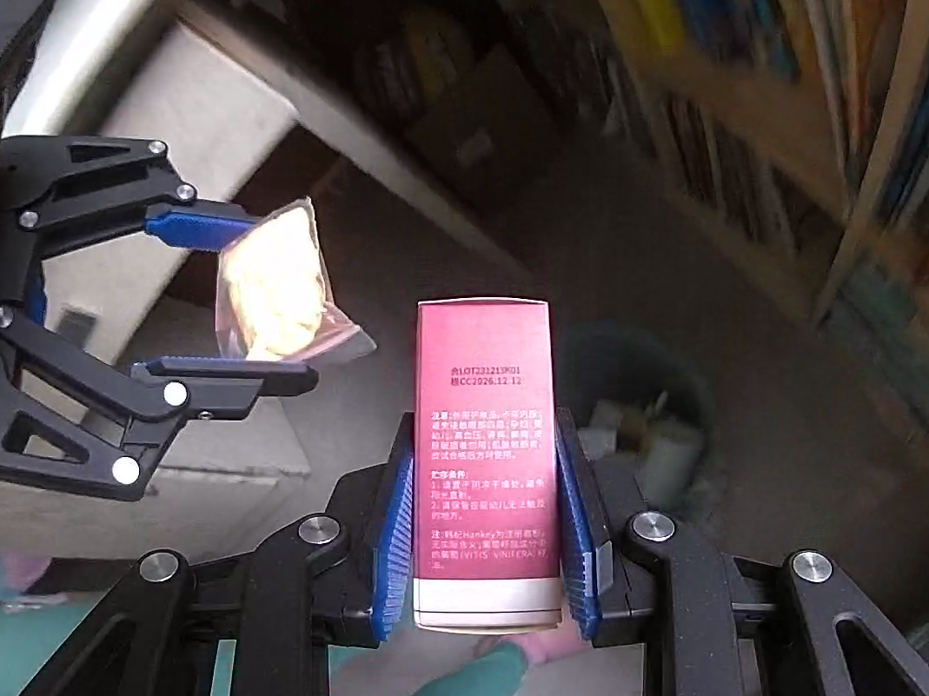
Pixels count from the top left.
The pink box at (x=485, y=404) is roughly 1 inch across.
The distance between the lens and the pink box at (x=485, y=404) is 4 inches.
